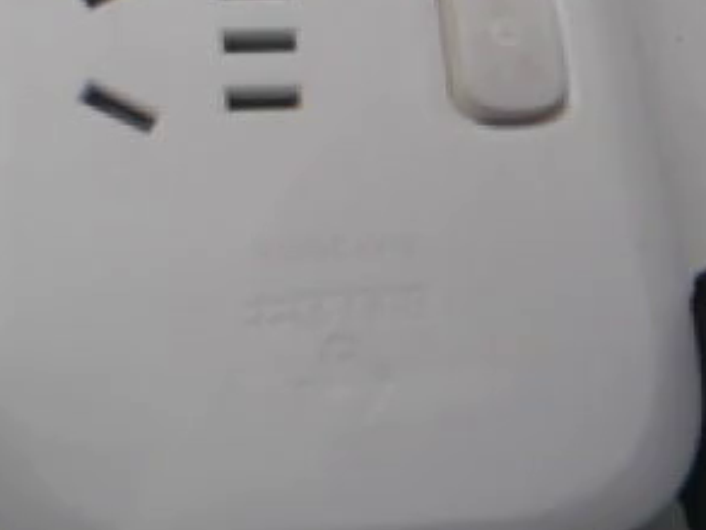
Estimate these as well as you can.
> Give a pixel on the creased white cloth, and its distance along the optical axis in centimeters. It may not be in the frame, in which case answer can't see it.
can't see it
